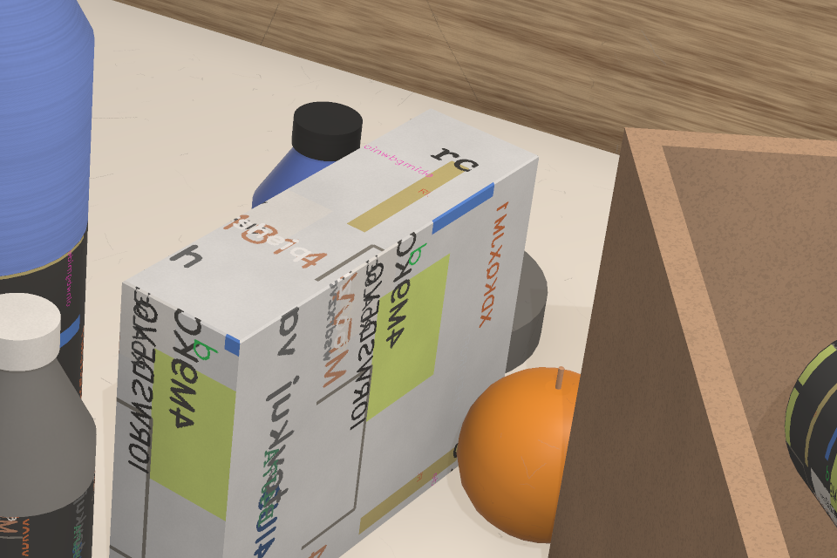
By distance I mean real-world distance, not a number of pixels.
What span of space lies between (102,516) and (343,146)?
18.8cm

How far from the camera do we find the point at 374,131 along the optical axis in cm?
128.9

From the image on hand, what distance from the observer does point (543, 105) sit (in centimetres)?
130.2

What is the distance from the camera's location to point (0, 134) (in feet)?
2.663

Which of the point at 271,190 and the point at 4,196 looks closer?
the point at 4,196

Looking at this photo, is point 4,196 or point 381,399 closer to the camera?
point 4,196

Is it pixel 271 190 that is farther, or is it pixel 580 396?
pixel 271 190

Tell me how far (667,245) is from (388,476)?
0.774 feet

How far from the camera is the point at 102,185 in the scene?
1208mm

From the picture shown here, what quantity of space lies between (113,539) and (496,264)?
20.0 cm

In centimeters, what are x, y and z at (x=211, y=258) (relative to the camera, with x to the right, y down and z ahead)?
(-7.9, -0.8, 87.8)

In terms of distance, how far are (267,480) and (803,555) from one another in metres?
0.232

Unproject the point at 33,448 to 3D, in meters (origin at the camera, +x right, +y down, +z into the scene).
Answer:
(-0.135, 0.060, 0.809)

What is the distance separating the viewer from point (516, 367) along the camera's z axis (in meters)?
1.106

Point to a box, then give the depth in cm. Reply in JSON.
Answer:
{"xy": [319, 350], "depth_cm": 88.5}

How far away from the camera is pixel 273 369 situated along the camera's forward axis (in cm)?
86.1

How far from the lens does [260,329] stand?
2.763 ft

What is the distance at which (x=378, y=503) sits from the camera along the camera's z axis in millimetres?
981
